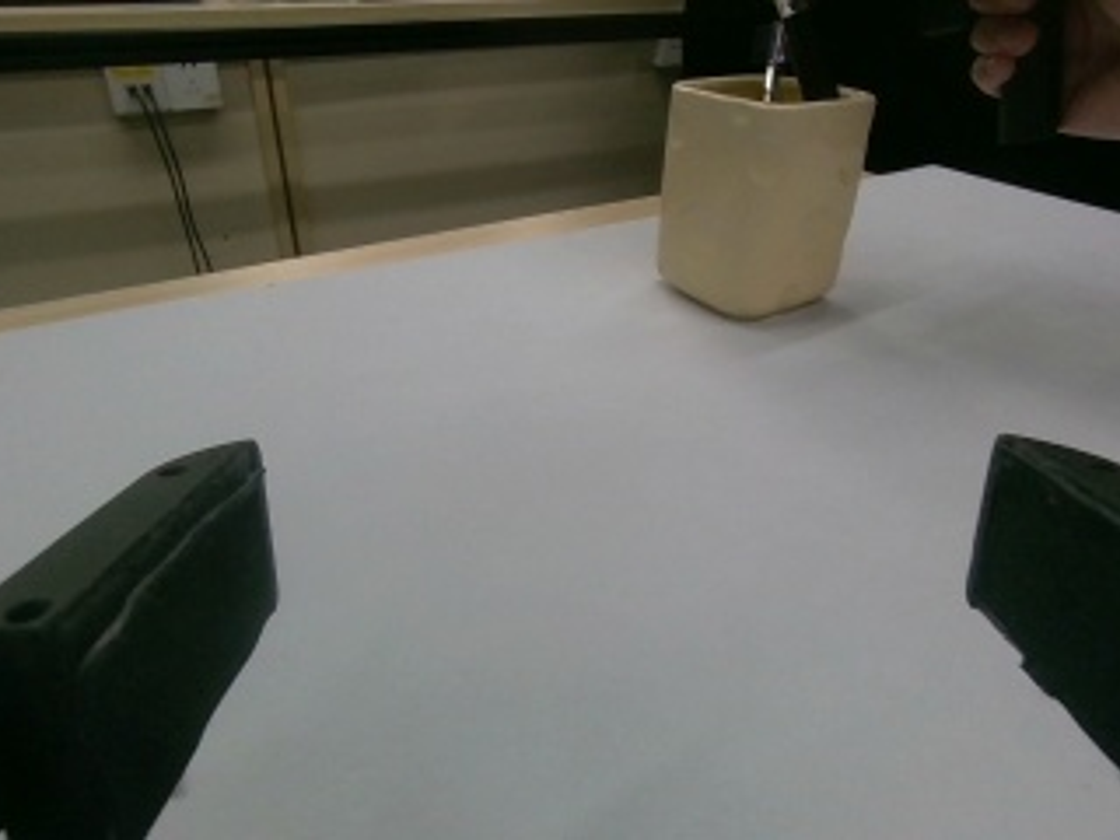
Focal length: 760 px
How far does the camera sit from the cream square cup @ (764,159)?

35.1 centimetres.

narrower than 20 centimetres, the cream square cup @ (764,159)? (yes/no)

Yes.

